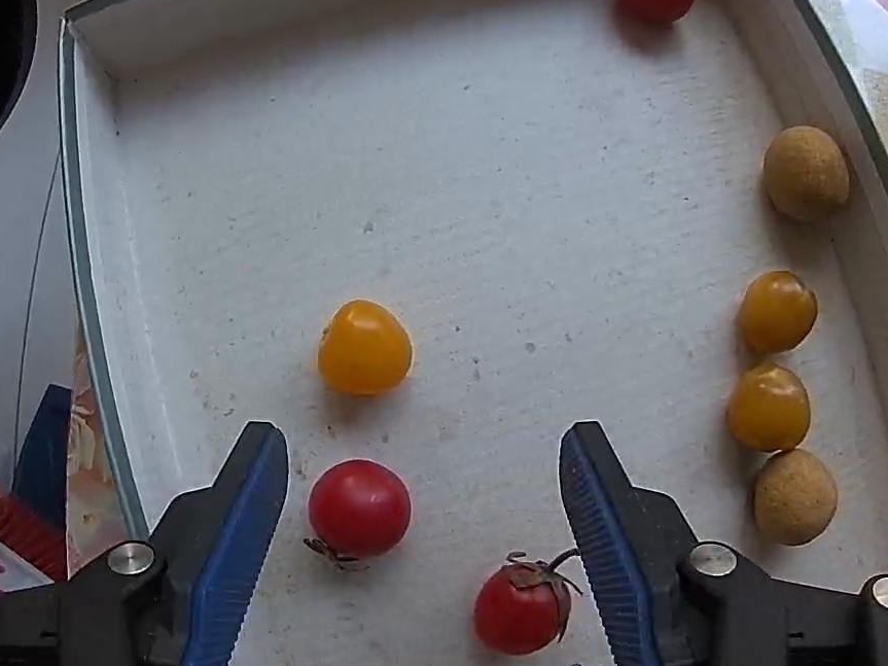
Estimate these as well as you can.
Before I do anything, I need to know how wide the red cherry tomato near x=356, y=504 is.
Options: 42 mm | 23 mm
23 mm
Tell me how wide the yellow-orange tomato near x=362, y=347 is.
21 mm
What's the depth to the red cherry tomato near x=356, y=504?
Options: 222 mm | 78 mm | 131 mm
131 mm
